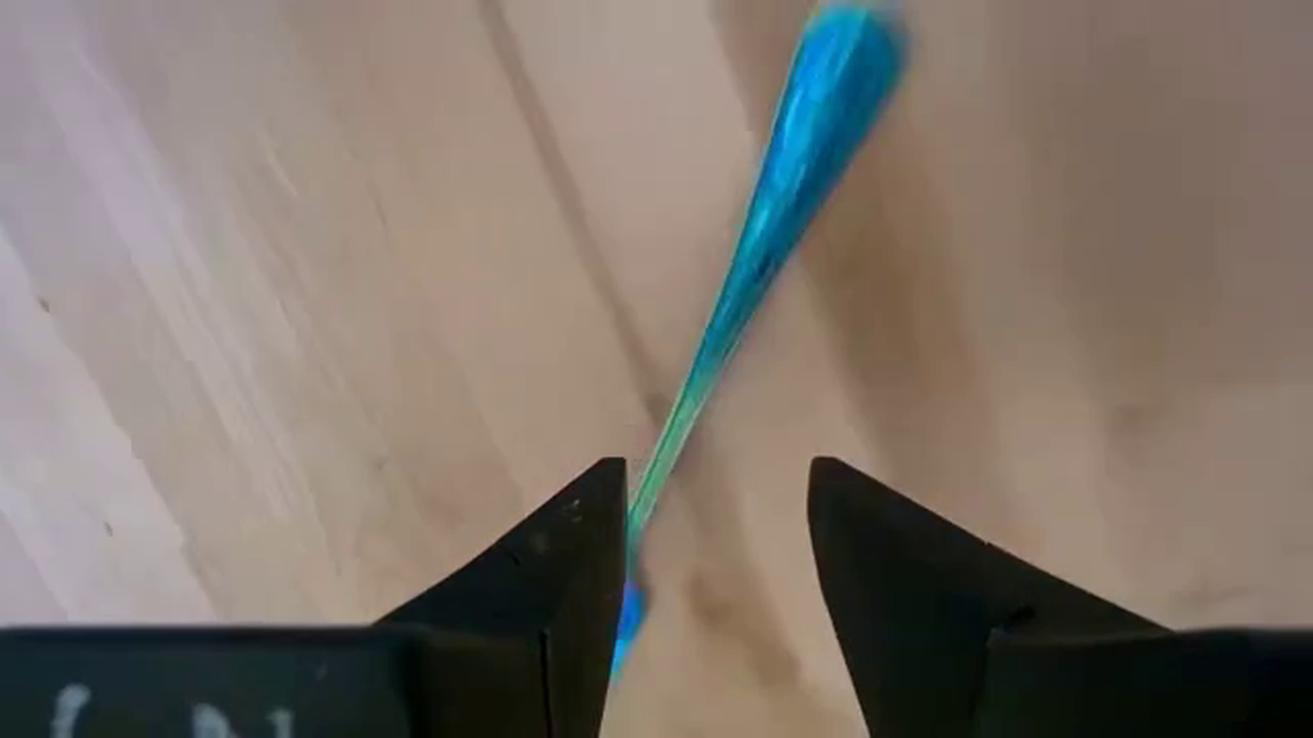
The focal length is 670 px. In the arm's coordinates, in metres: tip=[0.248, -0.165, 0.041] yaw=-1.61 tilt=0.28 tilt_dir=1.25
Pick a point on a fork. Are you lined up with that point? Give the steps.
Fork: at (770, 226)
Where the gripper would land: (764, 399)
Offset right in the image: about -0.001 m
Offset up in the image: about 0.040 m
Image right, in the arm's axes = (cos(yaw), sin(yaw)) = (cos(-1.61), sin(-1.61)) = (-0.039, -0.999)
Image up, in the arm's axes = (-sin(yaw), cos(yaw)) = (0.999, -0.039)
Move = offset right * image right + offset up * image up = -0.001 * (-0.039, -0.999) + 0.040 * (0.999, -0.039) = (0.040, -0.001) m
Target = tip + move = (0.248, -0.165) + (0.040, -0.001) = (0.288, -0.166) m
Distance to move = sqrt(0.040^2 + (-0.001)^2) = 0.040 m
Lined up (within 0.02 m)? 0.040 >= 0.02, so no
